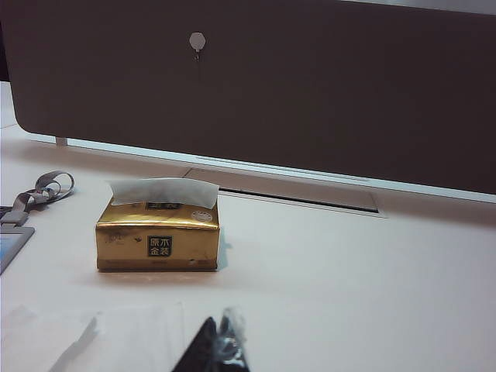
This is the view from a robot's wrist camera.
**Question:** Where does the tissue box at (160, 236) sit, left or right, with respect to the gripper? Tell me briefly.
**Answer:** The answer is left.

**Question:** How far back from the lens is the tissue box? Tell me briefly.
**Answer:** It's 0.396m away.

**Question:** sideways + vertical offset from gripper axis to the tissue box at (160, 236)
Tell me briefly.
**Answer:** The gripper should go 0.099m to the left and 0.175m down.

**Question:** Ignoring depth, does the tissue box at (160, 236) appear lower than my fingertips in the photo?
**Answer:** No.

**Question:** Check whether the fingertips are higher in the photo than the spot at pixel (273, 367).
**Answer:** Yes.

